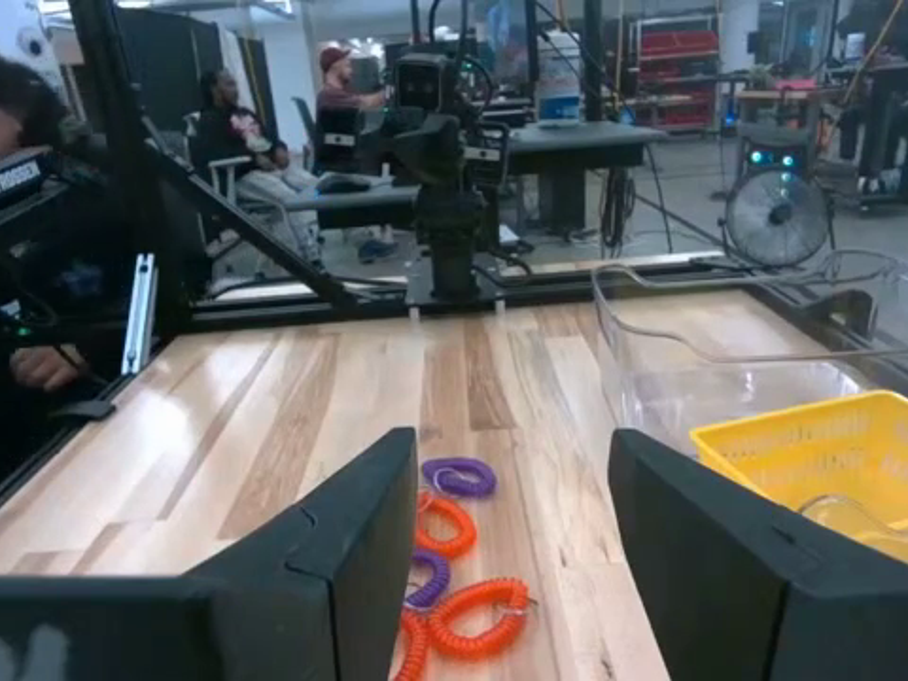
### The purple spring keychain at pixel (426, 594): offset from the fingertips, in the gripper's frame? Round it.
3 centimetres to the left; 20 centimetres down; 18 centimetres forward

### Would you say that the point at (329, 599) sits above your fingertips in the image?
no

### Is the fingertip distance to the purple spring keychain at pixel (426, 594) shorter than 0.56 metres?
yes

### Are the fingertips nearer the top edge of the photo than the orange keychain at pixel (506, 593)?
yes

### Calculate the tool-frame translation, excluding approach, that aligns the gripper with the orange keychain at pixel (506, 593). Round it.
2 centimetres to the right; 20 centimetres down

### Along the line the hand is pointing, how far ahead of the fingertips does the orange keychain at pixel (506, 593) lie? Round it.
18 centimetres

